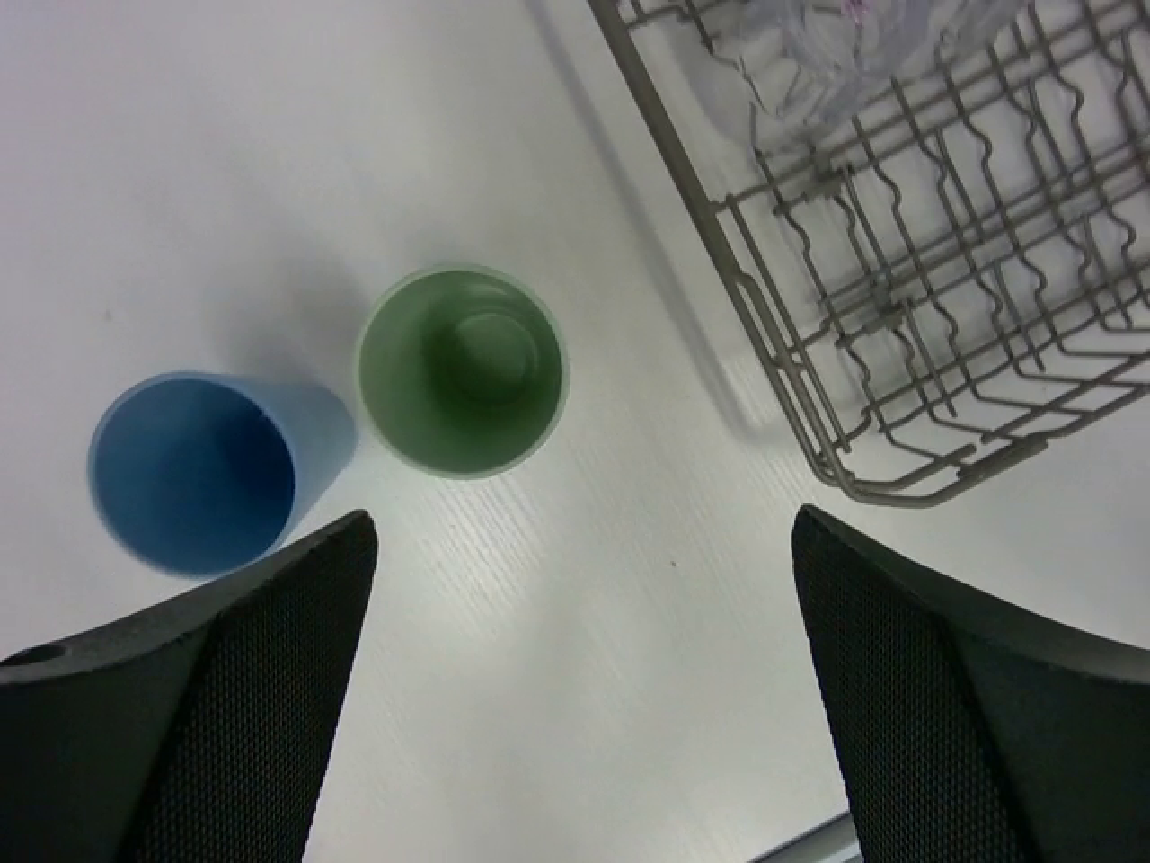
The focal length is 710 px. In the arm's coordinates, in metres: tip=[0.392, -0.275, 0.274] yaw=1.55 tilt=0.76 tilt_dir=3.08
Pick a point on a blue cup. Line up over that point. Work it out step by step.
Blue cup: at (209, 466)
Where the gripper would land: (565, 414)
Gap right in the image ≈ -0.182 m
Gap up in the image ≈ -0.020 m
Image right, in the arm's axes = (cos(yaw), sin(yaw)) = (cos(1.55), sin(1.55)) = (0.021, 1.000)
Image up, in the arm's axes = (-sin(yaw), cos(yaw)) = (-1.000, 0.021)
Move = gap right × image right + gap up × image up = -0.182 × (0.021, 1.000) + (-0.020) × (-1.000, 0.021) = (0.016, -0.182) m
Goal = tip + move = (0.392, -0.275) + (0.016, -0.182) = (0.408, -0.457) m
Distance to move = √(0.016² + (-0.182)²) = 0.183 m
Lined up before the move (within 0.02 m)? 0.183 ≥ 0.02, so no
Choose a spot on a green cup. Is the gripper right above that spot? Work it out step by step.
Green cup: at (460, 367)
Where the gripper would land: (565, 414)
Gap right in the image ≈ -0.060 m
Gap up in the image ≈ 0.028 m
Image right, in the arm's axes = (cos(yaw), sin(yaw)) = (cos(1.55), sin(1.55)) = (0.021, 1.000)
Image up, in the arm's axes = (-sin(yaw), cos(yaw)) = (-1.000, 0.021)
Move = gap right × image right + gap up × image up = -0.060 × (0.021, 1.000) + 0.028 × (-1.000, 0.021) = (-0.029, -0.059) m
Goal = tip + move = (0.392, -0.275) + (-0.029, -0.059) = (0.363, -0.334) m
Distance to move = √((-0.029)² + (-0.059)²) = 0.066 m
Lined up (within 0.02 m)? 0.066 ≥ 0.02, so no
